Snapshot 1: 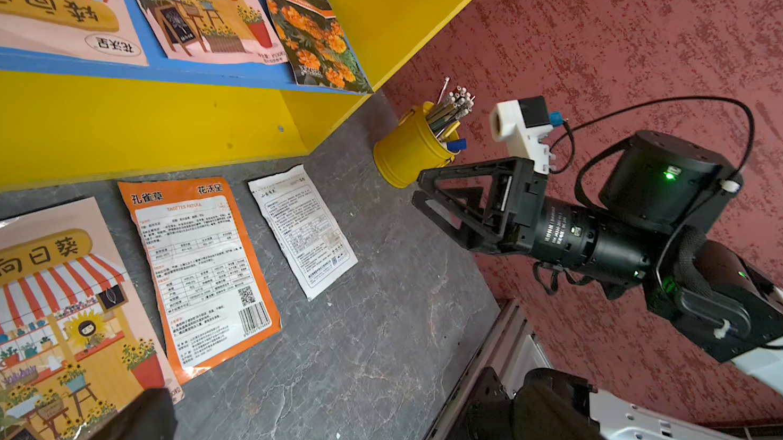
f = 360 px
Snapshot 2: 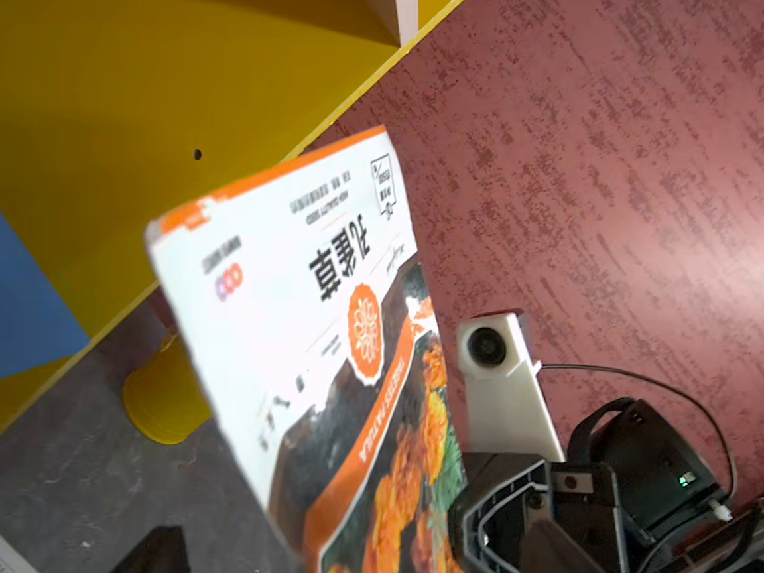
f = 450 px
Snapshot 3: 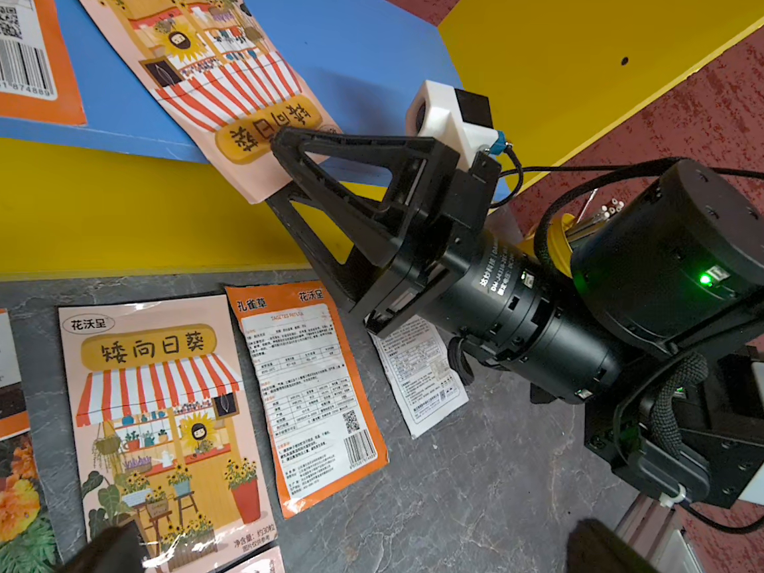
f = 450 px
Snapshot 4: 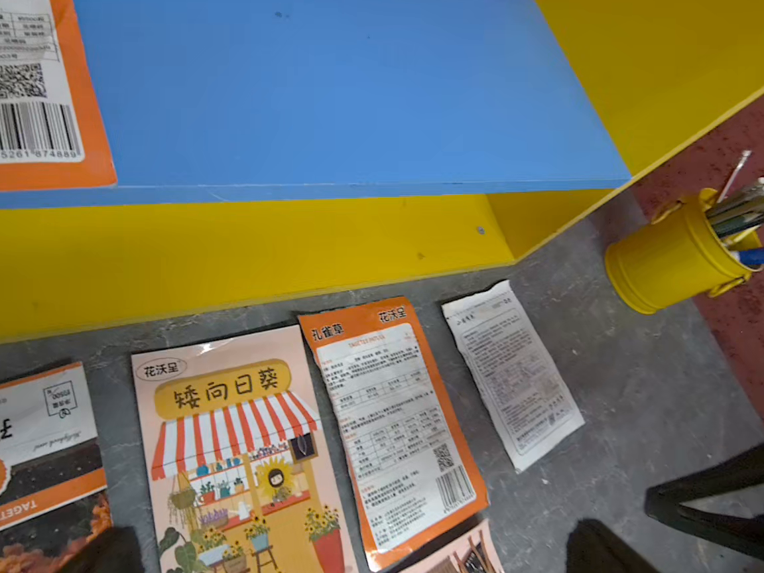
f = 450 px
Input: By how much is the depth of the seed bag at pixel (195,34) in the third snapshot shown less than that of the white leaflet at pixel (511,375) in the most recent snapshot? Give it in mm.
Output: 155 millimeters
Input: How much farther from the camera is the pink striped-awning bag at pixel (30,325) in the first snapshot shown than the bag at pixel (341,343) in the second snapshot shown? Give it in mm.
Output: 146 millimeters
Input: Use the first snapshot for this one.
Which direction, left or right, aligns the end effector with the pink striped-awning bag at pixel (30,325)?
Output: left
